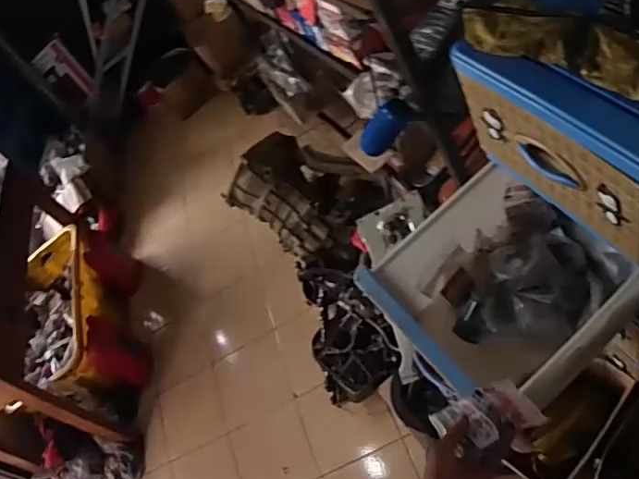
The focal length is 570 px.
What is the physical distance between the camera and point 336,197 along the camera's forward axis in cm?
228.0

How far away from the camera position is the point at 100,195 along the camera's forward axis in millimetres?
3473

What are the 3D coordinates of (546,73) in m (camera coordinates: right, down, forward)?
(0.300, -0.229, 0.703)

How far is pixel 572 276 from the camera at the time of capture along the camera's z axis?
943 millimetres

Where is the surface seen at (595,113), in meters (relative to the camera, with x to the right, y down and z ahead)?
(0.340, -0.163, 0.640)

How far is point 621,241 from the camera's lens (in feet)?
2.422

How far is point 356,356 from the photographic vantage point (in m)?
1.874

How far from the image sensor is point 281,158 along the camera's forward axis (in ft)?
7.181

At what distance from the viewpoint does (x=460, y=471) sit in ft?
1.819

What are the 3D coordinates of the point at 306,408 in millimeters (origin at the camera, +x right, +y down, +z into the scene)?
(-63, 613, 2026)

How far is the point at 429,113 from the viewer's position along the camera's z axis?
1277mm

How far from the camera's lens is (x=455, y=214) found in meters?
1.037
